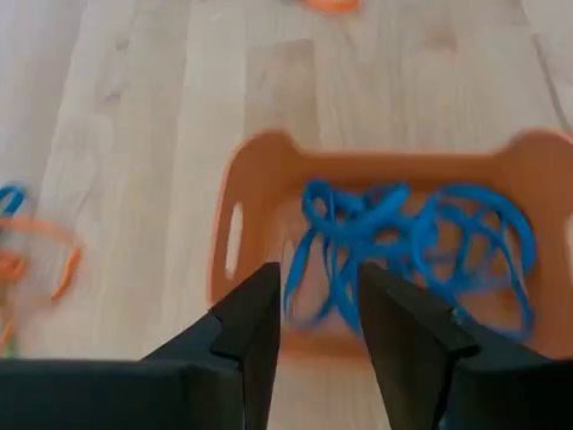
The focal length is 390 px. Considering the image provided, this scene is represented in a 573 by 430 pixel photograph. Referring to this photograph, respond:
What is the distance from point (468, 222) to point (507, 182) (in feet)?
0.089

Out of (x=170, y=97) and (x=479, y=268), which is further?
(x=170, y=97)

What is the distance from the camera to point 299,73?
0.263 meters

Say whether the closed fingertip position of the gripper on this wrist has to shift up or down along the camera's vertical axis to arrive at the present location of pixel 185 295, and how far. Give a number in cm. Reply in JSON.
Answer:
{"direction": "down", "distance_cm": 2.5}

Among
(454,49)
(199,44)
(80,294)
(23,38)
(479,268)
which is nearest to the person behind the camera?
(479,268)

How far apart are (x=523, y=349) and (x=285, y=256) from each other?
0.157 meters

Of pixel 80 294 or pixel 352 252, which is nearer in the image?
pixel 352 252

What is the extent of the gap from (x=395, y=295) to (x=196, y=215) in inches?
6.78

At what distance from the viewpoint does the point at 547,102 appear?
23.0 cm

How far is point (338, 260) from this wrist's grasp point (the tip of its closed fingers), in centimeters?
9.2

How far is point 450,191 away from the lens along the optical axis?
0.198m

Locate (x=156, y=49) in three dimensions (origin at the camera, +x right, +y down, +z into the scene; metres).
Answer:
(-0.097, -0.124, 0.289)

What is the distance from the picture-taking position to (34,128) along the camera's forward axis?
278mm

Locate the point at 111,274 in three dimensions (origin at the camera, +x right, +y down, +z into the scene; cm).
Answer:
(-10.4, 3.5, 22.8)

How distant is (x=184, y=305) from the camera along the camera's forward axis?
0.216 meters

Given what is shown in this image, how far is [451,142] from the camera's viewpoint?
0.751 ft

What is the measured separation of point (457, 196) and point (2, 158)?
0.301m

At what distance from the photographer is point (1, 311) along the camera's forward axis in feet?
0.747

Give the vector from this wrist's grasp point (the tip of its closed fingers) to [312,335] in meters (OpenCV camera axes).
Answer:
(0.004, 0.040, 0.084)

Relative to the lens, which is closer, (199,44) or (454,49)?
(454,49)

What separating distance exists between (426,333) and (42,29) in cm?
37.8

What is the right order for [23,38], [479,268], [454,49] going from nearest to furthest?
[479,268] < [454,49] < [23,38]

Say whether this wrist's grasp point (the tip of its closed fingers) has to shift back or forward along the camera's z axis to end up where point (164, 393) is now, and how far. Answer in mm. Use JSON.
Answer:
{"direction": "back", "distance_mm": 75}

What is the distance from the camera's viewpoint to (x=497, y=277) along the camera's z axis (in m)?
0.190

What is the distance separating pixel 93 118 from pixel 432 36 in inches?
9.49

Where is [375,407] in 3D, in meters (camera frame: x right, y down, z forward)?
(0.043, 0.093, 0.185)

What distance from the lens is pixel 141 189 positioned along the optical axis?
24.7 centimetres
